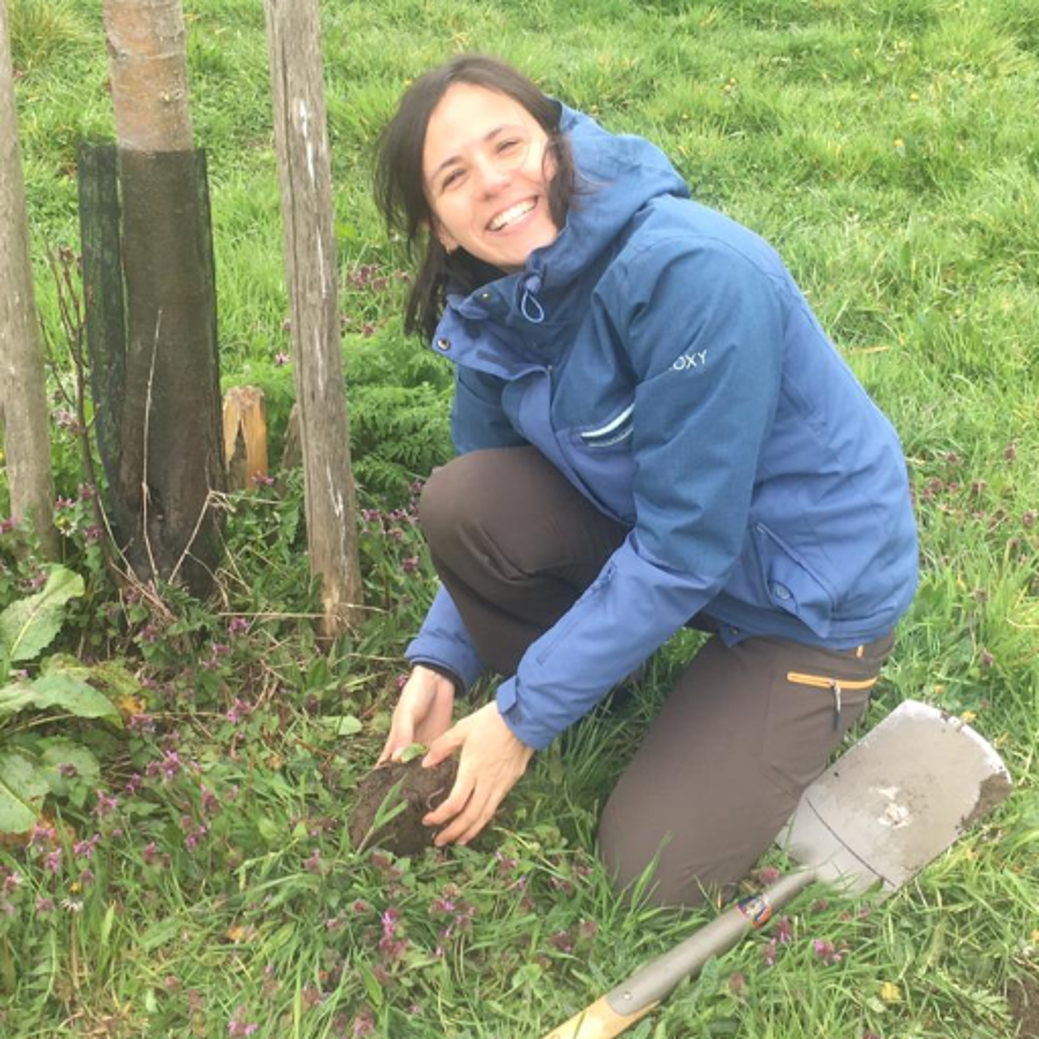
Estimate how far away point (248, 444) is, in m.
2.693
